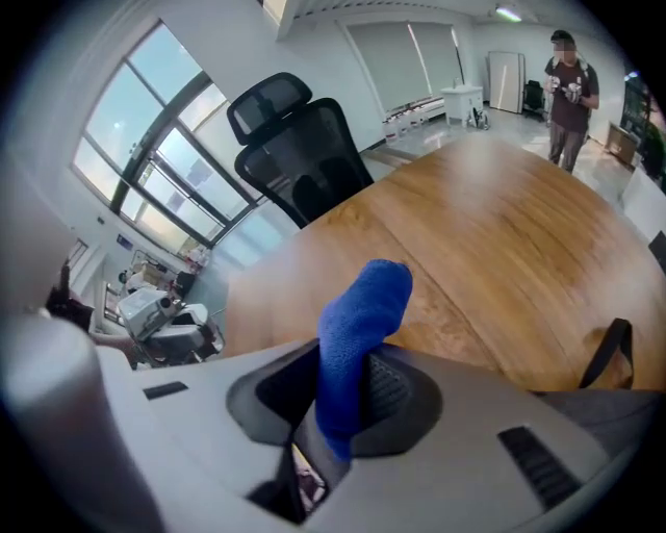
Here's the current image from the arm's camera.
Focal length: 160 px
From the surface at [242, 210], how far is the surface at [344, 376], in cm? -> 392.4 centimeters
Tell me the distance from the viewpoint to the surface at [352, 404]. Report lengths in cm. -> 7.7 centimeters
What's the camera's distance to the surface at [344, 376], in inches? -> 3.2 inches
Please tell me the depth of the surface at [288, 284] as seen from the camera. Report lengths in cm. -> 33.9 centimeters
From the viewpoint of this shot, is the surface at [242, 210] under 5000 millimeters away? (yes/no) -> yes
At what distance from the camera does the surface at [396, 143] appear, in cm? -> 251.1 centimeters
